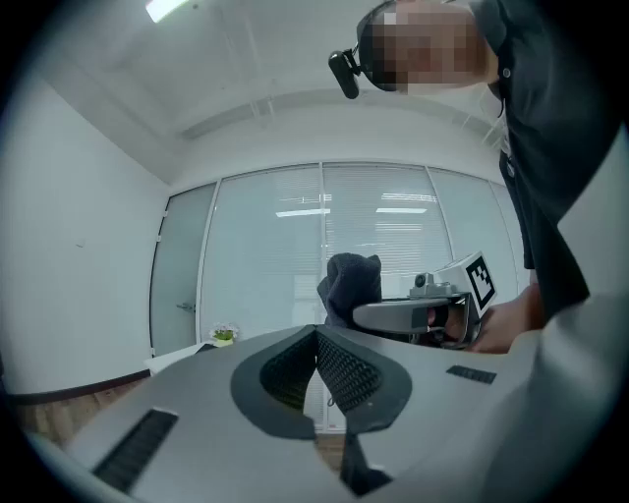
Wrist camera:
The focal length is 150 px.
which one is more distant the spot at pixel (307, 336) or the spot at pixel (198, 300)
the spot at pixel (198, 300)
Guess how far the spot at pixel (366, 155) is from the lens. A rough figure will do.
1190 millimeters
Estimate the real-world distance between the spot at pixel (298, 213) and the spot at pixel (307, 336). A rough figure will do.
1117 millimeters
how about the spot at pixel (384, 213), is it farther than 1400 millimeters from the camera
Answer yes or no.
no
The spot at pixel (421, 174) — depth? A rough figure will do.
1088 millimeters
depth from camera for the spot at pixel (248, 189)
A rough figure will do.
1262 millimeters
